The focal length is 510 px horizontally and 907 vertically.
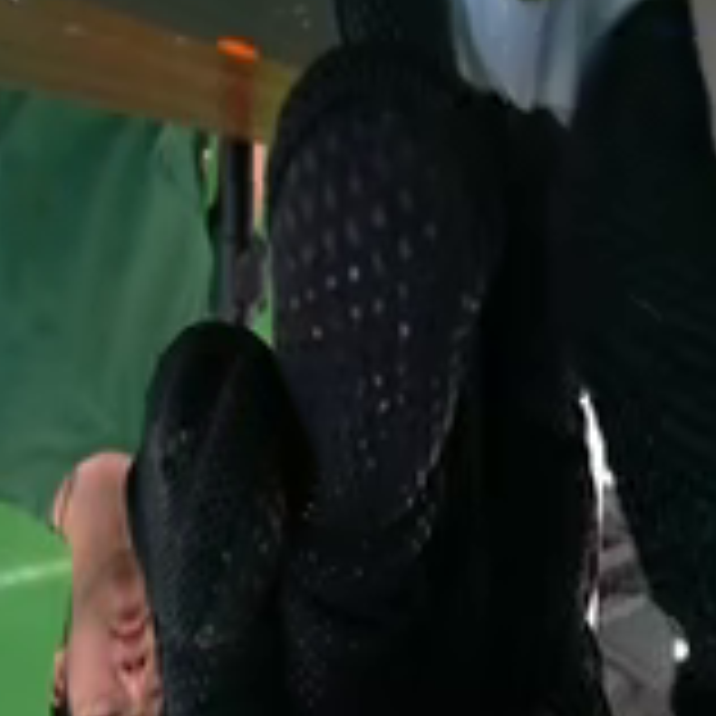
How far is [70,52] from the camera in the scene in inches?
9.75

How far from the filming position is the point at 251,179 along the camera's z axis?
40.1cm

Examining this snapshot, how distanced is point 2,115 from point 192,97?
1.792ft

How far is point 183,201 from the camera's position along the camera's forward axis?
777 millimetres

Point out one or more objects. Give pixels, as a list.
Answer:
- pale blue flower (500, 2)

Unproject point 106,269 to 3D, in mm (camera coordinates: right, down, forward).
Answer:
(-348, -68, 715)

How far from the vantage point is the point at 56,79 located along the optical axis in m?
0.283

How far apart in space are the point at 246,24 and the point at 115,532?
24.31 inches

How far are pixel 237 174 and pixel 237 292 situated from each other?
5.1cm

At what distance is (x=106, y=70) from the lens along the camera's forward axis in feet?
0.877

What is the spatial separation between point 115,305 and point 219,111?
483mm

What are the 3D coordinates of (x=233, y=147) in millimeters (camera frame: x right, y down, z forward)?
(-94, -89, 393)

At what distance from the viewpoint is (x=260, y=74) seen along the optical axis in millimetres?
264

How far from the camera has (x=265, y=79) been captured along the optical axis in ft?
0.877

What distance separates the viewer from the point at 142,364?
0.760 m
